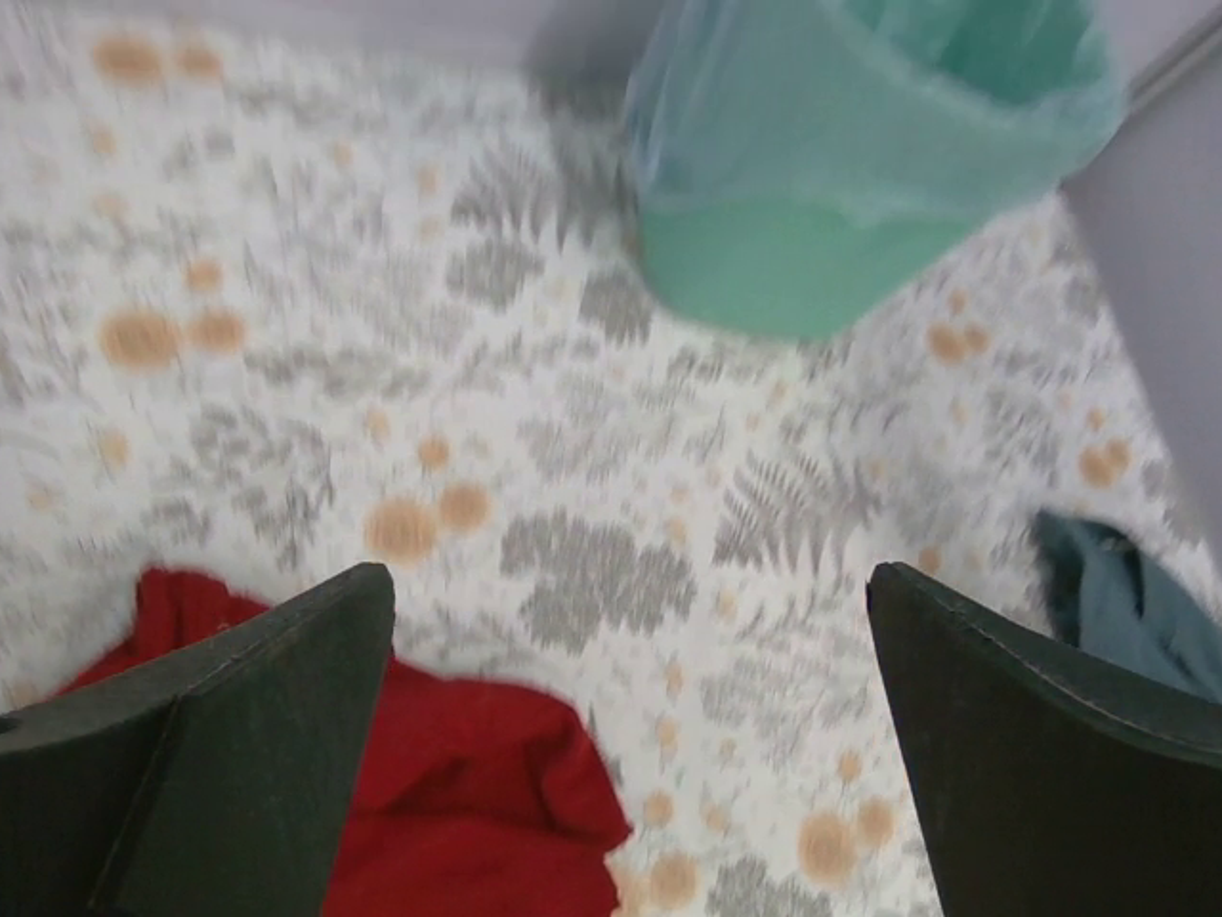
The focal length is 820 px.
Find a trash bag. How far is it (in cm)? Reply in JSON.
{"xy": [848, 125], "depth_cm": 41.9}
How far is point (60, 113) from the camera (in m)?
0.492
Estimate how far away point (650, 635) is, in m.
0.515
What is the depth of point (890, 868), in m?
0.521
